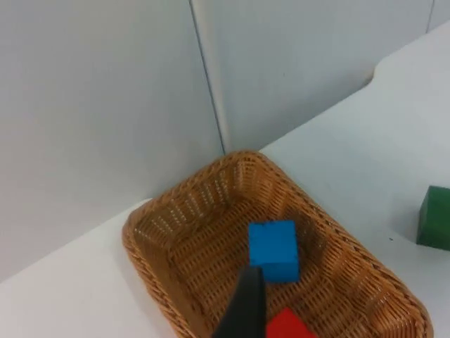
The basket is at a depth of 52.9 centimetres.
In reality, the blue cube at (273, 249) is 5.1 centimetres wide.
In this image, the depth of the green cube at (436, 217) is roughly 45.8 centimetres.
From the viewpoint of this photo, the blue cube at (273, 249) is 44.8 centimetres away.
